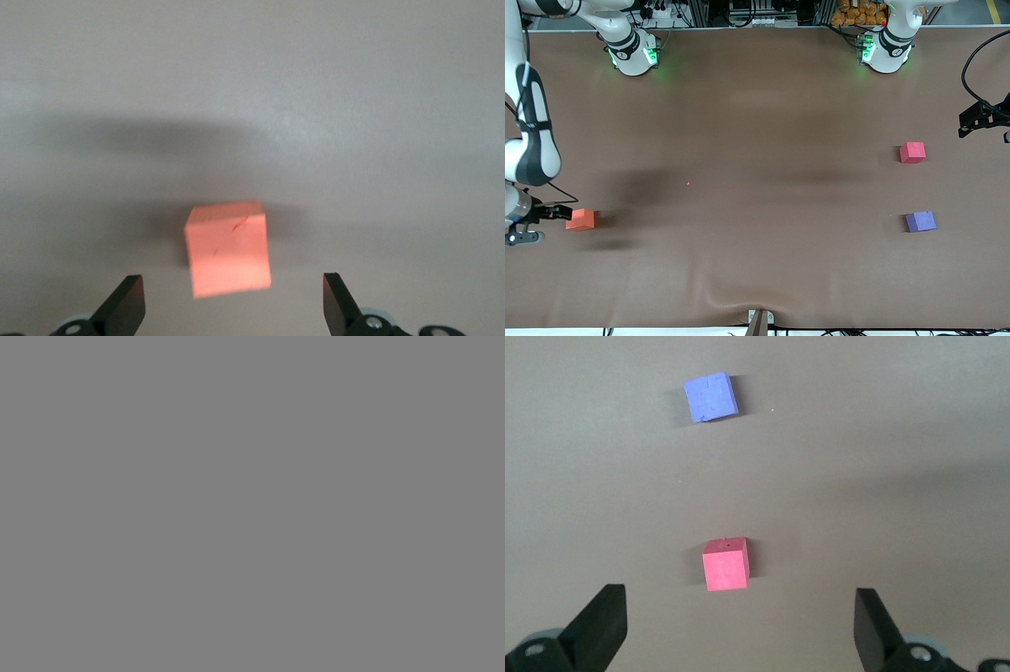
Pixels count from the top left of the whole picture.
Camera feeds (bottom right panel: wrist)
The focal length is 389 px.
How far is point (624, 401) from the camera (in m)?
0.601
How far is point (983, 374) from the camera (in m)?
0.584
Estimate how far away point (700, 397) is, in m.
0.545
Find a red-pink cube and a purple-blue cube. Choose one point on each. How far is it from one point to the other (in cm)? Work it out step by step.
Red-pink cube: at (727, 566), depth ≈ 57.6 cm
Purple-blue cube: at (712, 398), depth ≈ 54.5 cm
Offset across the image ≈ 24.5 cm
Depth offset = 57.6 − 54.5 = 3.1 cm
Distance = √(offset across the image² + depth offset²) = √(24.5² + 3.1²) = 24.7 cm
